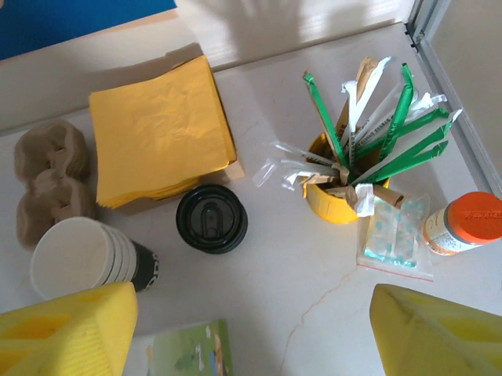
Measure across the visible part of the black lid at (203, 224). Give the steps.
Real span ≈ 8.7 cm
Endpoints: (183, 238), (239, 201)
Span in the image = sqrt((239 - 183)^2 + (238 - 201)^2) = 67 px
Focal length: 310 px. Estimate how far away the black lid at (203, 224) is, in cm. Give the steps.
Distance = focal length * real span / span in the image = 310 * 8.7 / 67 = 40.3 cm
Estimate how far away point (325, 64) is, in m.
0.53
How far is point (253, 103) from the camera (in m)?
0.53
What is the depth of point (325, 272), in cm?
41.8
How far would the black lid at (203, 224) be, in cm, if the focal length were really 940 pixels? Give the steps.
Distance = focal length * real span / span in the image = 940 * 8.7 / 67 = 122.1 cm
